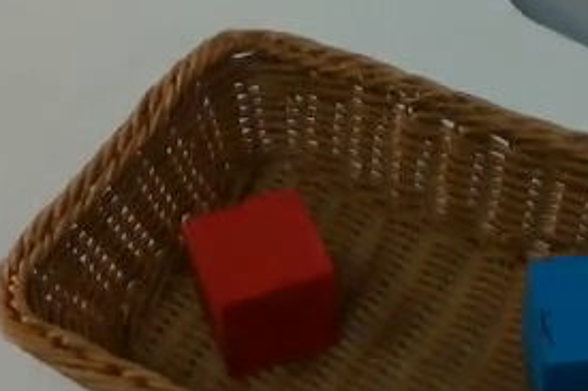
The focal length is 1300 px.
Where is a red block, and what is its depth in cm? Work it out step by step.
Position in the image: (259, 255)
Endpoints: (244, 203), (290, 359)
Span in pixels = √((290 - 244)² + (359 - 203)²) = 163 px
True span ≈ 6.6 cm
Distance = focal length × true span / span in pixels = 1300 × 6.6 / 163 = 52.6 cm
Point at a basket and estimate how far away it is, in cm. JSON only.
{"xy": [435, 191], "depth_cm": 57.6}
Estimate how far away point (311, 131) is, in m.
0.59
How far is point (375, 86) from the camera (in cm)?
56.3
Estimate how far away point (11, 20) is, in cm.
68.3
